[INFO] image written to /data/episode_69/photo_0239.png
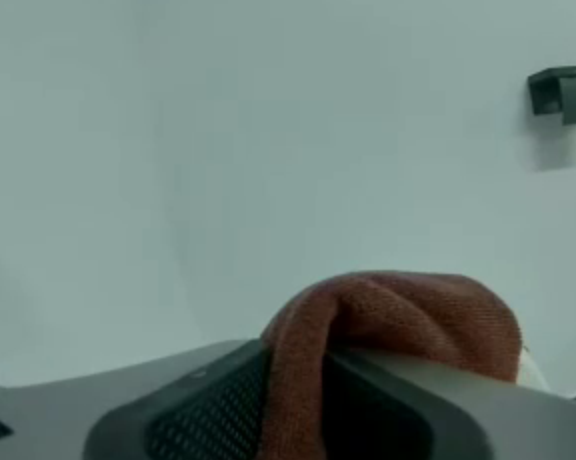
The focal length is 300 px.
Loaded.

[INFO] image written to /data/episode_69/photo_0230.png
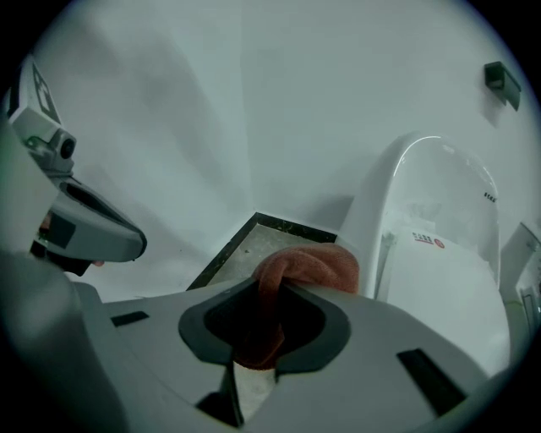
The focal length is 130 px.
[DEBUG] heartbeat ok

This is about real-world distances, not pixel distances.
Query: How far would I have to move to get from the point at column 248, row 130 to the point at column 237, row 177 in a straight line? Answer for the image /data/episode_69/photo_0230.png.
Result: 23.4 cm
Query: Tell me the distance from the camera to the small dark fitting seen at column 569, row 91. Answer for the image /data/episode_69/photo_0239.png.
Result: 46.9 cm
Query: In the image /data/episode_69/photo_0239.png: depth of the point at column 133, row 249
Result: 74.1 cm
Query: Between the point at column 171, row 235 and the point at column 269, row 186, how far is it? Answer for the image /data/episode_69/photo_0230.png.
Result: 49.9 cm
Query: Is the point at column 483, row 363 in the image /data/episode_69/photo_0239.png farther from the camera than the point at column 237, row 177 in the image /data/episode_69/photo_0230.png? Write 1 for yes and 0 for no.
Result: 0
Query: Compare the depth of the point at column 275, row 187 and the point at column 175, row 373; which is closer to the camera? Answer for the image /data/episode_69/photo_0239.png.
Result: the point at column 175, row 373
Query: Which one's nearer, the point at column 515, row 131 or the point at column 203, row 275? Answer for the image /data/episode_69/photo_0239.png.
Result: the point at column 515, row 131
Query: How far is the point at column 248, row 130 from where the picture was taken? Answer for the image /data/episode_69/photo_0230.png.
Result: 54.8 cm
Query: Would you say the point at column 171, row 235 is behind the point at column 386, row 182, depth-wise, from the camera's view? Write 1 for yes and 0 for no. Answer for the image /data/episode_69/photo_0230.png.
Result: 1
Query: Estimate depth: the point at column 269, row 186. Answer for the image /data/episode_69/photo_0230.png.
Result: 67.1 cm
